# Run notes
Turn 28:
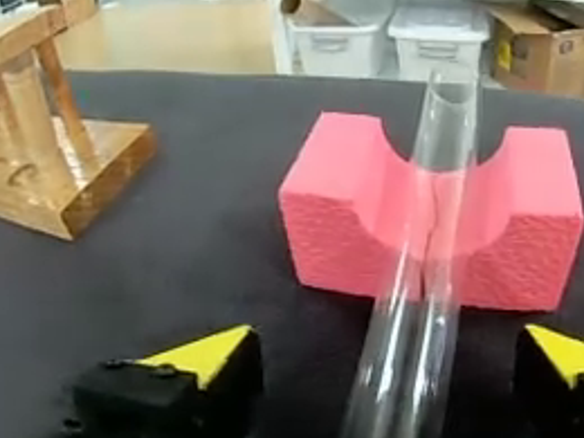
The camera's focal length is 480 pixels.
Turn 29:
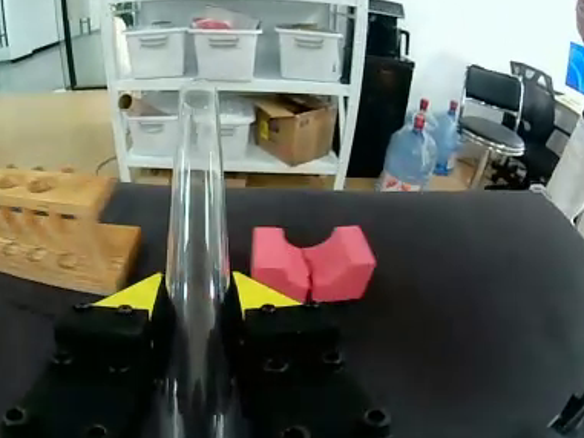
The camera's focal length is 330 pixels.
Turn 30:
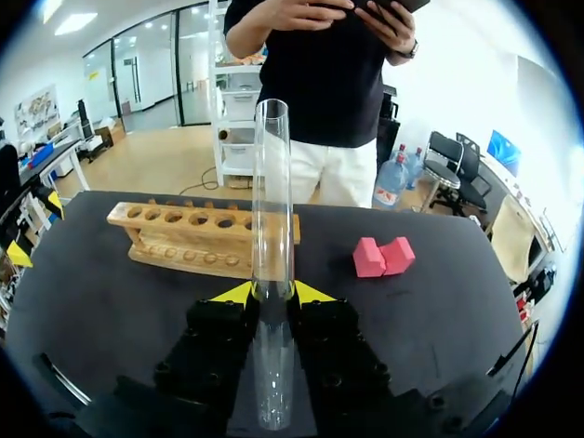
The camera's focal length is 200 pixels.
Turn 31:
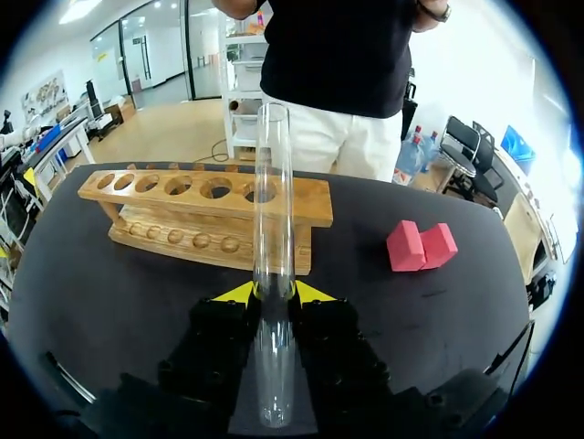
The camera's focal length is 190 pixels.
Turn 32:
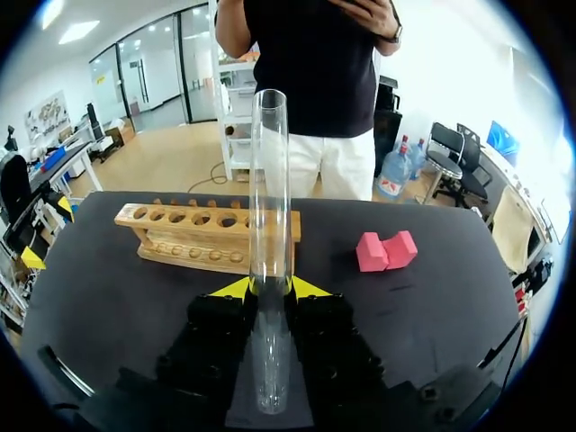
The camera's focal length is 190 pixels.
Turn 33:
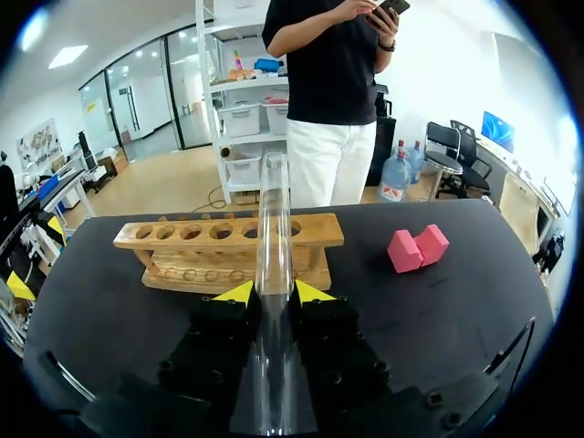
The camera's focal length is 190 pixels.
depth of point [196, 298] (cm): 20
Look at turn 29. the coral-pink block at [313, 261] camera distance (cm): 24
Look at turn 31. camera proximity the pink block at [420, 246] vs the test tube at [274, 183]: test tube
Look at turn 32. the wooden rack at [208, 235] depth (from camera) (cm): 19
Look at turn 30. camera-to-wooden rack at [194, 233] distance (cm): 18
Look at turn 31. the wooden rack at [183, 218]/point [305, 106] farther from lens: point [305, 106]
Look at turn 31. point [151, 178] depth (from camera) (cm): 13
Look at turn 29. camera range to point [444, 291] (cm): 26
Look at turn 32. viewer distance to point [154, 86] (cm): 278
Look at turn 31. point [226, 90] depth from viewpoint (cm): 112
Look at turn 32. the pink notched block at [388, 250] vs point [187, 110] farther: point [187, 110]
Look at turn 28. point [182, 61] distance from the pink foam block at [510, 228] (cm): 256
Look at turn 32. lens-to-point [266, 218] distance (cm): 10
